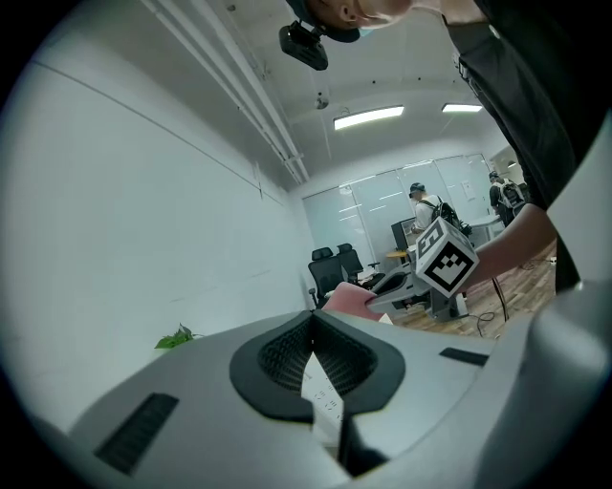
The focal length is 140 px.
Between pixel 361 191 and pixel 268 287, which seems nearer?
pixel 268 287

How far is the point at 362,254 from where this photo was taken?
2852 millimetres

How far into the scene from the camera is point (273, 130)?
1.526m

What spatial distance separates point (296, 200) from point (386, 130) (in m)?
2.779

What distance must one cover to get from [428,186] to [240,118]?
3855 mm

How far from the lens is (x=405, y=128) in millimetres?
2547

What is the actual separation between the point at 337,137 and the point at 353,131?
404 mm

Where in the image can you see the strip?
(323, 402)

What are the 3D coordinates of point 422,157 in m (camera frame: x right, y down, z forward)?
(2.624, -2.026, 2.527)

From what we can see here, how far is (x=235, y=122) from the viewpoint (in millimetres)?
1514

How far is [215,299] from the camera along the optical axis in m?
0.774

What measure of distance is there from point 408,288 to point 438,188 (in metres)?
3.842

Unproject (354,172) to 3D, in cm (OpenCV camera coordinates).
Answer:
(97.6, -155.6, 285.3)

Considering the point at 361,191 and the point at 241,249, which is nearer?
the point at 241,249

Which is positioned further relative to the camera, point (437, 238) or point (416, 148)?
point (416, 148)

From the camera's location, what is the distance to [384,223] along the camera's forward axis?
108.79 inches

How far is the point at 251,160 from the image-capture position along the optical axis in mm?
1745

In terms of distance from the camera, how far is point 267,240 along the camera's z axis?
1.662m
